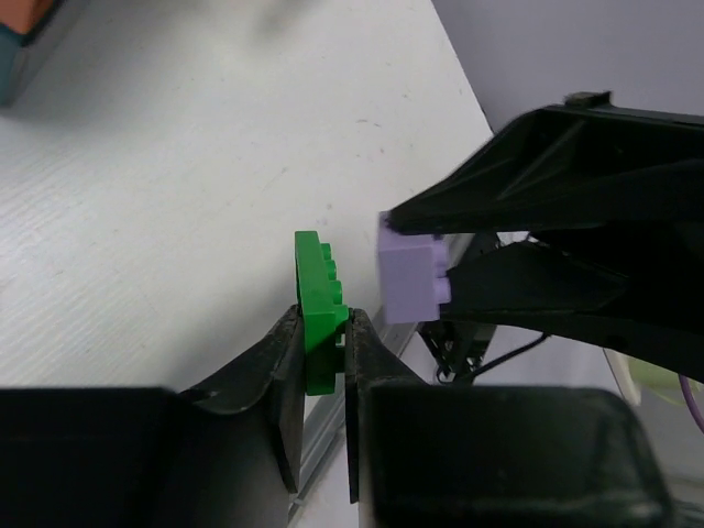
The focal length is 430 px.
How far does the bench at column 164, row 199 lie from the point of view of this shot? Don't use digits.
two hundred eighty-two millimetres
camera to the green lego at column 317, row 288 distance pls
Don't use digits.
one hundred thirty-five millimetres
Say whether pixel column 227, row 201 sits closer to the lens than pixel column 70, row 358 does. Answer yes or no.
no
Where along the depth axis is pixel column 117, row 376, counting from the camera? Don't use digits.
two hundred fifty-two millimetres
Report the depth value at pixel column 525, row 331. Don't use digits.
six hundred twelve millimetres
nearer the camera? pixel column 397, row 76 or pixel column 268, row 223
pixel column 268, row 223
